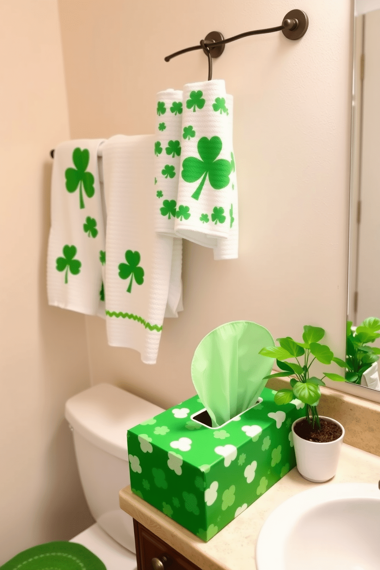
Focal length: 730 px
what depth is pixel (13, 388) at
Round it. about 1.5 m
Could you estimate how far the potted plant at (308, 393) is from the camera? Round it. about 1.0 m
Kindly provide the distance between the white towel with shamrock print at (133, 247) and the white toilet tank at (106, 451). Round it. about 0.4 m
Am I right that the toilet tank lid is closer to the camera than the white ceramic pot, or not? no
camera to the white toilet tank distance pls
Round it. about 1.4 m
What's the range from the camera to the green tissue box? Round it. about 1.0 m
